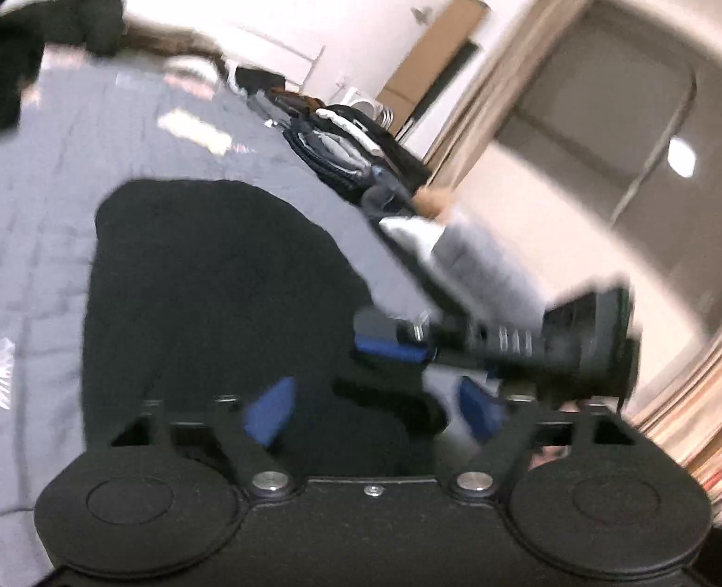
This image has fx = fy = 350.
Is the spot at (x=347, y=502) nearer than 0.038m to the camera or not? -> Nope.
is the spot at (x=173, y=141) closer than 1m to the camera -> Yep.
what's the real distance the spot at (x=615, y=186) to the spot at (x=626, y=224) -> 0.20m.
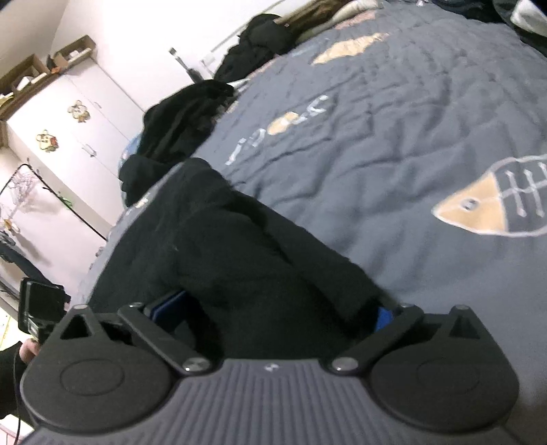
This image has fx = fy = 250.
Is the spot at (x=472, y=285) nearer than 0.07m to the camera or not? -> Nope.
is the spot at (x=348, y=206) closer than 0.47m to the camera -> Yep.
what's the real distance the spot at (x=348, y=206) to the spot at (x=472, y=285) -> 0.11m.
